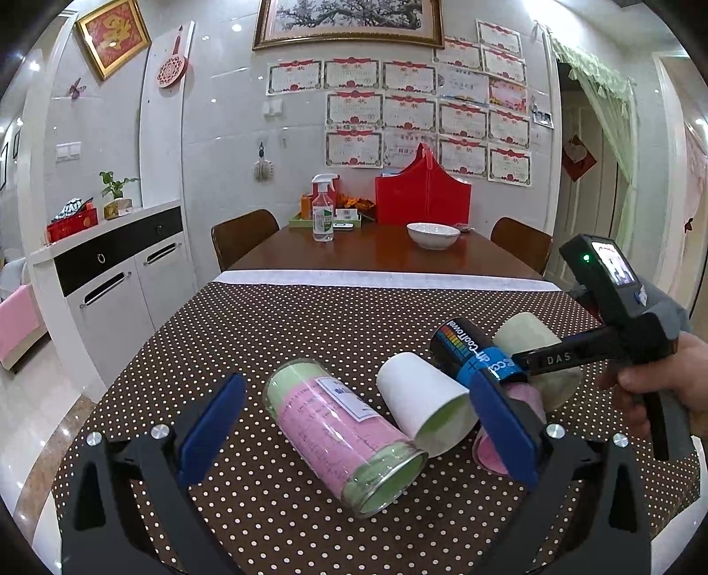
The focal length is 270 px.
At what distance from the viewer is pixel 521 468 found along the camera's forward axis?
0.06 metres

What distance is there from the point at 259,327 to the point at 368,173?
108.4 cm

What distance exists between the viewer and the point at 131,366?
282mm

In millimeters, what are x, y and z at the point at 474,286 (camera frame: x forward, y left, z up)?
(552, -257, 22)

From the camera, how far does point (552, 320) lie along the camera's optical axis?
419mm

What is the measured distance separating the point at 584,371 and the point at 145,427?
57.4cm

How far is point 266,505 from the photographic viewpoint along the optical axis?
0.16 m

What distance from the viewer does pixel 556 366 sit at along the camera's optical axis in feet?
0.53

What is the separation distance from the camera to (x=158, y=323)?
3.749 ft

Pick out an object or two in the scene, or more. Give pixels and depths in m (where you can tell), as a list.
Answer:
- white cabinet (115,274)
- spray bottle (322,212): 0.824 m
- jar (341,434): 0.167 m
- white bowl (432,235): 0.771 m
- pink cup (489,454): 0.189 m
- red bag (423,190): 1.082 m

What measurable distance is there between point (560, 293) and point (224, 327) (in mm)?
725

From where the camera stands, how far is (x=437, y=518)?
0.15 meters

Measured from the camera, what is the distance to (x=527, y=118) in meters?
1.03

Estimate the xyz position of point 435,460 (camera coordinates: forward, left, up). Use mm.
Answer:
(207, -72, -147)

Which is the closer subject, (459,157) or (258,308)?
(258,308)

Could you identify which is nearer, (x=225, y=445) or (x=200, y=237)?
(x=225, y=445)

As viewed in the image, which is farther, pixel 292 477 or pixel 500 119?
pixel 500 119

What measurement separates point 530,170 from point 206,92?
1.85 m
